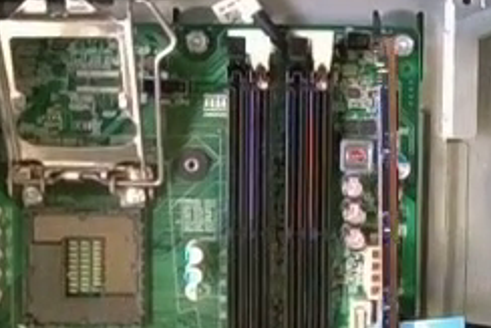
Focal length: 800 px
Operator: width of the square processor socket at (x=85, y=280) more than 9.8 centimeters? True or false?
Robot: false
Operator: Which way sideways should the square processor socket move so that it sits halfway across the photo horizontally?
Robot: right
